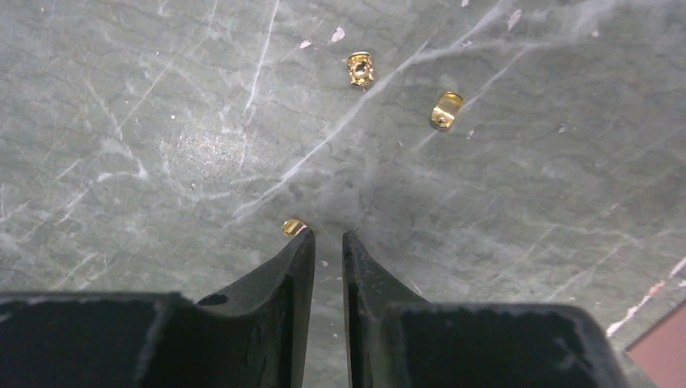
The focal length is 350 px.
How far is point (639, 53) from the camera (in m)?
0.14
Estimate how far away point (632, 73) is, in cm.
13.7
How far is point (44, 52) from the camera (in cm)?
14.2
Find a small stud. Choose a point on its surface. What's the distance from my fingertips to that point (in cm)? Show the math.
Where the fingertips would meet: pixel (327, 237), depth ~ 14.9 cm
Small stud: pixel (449, 104), depth ~ 14.1 cm
Ahead = object depth - fingertip depth = 14.1 - 14.9 = -0.8 cm
Right of the fingertips ~ 5.0 cm
Down from the fingertips ~ -5.5 cm
Straight-line distance = sqrt(ahead**2 + right**2 + down**2) = sqrt((-0.8)**2 + 5.0**2 + (-5.5)**2) = 7.5 cm
